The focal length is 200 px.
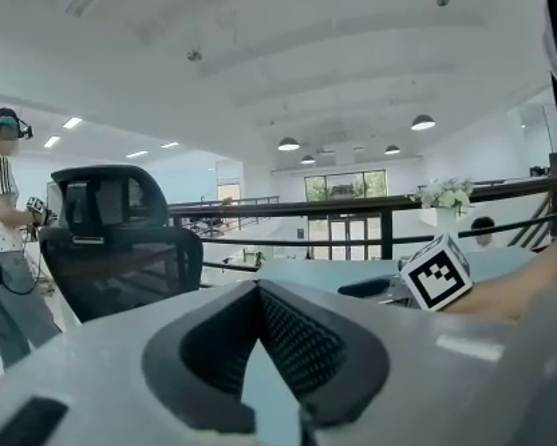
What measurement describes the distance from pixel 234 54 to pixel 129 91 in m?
2.028

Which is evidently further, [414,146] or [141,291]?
[414,146]

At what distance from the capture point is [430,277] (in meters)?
0.220

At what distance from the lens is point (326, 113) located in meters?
5.057

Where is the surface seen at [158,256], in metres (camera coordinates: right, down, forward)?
(-0.296, 0.094, 0.461)

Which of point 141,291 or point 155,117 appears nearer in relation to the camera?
point 141,291

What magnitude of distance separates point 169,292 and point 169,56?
3.985 m

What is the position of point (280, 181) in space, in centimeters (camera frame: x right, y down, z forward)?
(9.1, -151.2, 731.1)

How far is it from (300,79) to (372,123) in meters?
3.017

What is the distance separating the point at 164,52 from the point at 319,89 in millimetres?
3409

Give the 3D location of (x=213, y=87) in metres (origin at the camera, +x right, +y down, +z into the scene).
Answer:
(-1.455, -3.086, 3.817)

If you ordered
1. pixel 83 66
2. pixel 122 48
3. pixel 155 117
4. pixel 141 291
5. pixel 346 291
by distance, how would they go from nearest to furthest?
1. pixel 346 291
2. pixel 141 291
3. pixel 83 66
4. pixel 122 48
5. pixel 155 117

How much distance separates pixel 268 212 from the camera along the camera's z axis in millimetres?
1209

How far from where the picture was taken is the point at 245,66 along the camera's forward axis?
3252 mm

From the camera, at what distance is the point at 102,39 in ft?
4.513

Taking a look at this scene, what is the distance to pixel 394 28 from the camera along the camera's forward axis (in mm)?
2241

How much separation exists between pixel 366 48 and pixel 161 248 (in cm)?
450.5

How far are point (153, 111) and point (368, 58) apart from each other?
4269mm

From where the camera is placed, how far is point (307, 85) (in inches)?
158.08

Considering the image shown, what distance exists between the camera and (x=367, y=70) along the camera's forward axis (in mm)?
3495

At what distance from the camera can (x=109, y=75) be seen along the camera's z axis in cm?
172.0

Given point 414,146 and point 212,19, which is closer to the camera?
point 212,19

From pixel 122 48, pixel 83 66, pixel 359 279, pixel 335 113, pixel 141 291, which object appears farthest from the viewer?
pixel 335 113
